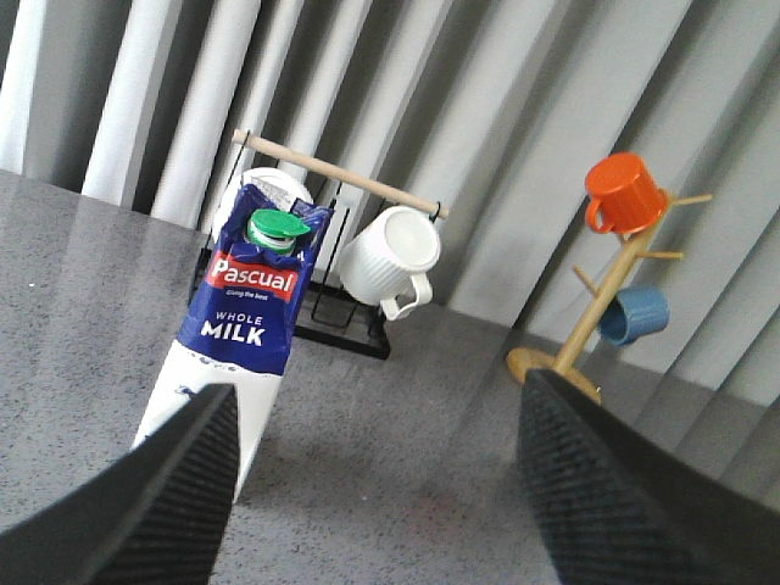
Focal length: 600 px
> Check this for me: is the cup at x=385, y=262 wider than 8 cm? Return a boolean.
True
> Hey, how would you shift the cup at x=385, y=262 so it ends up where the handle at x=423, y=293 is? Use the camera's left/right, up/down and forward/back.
3.8 cm to the right / 3.0 cm down / 0.8 cm forward.
